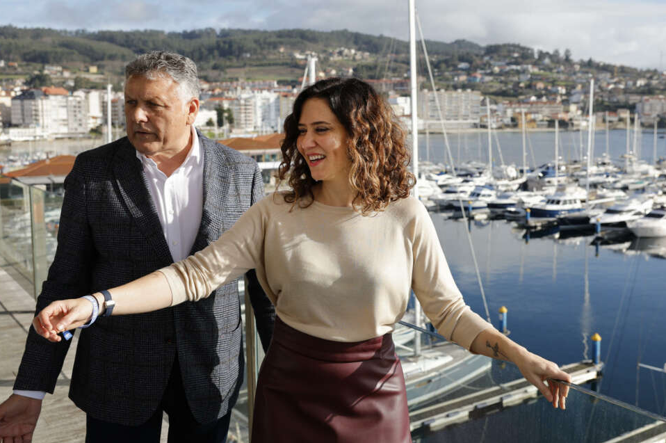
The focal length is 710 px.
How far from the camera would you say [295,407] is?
123 cm

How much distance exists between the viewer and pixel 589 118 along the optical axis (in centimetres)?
3518

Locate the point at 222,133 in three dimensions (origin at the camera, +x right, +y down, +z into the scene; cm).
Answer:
(-661, -525, 4254)

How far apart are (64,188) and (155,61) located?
1.05 feet

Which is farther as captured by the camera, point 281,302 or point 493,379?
point 493,379

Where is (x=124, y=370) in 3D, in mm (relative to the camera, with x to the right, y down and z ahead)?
(-409, 292, 1395)

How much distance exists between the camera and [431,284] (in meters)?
1.23

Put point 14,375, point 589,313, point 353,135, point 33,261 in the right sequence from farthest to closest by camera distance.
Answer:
point 589,313
point 33,261
point 14,375
point 353,135

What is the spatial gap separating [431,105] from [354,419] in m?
66.0

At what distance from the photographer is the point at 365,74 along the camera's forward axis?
1.82 meters

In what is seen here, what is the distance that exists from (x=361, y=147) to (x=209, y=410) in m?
0.64

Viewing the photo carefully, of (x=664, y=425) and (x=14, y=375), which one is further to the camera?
(x=14, y=375)

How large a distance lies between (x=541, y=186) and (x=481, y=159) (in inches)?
855

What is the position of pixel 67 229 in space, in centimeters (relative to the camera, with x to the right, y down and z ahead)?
(-51, 1, 136)

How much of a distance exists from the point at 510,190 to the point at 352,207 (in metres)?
38.9

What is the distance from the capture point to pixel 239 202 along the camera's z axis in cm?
150

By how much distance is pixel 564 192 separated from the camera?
112 ft

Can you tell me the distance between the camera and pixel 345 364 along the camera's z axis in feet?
3.94

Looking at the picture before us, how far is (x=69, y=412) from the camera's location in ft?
8.56

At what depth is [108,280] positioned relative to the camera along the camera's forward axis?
1.38 m

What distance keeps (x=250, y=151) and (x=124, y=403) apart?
13677mm

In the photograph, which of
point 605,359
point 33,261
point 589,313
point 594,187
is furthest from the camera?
point 594,187

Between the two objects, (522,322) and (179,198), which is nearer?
(179,198)
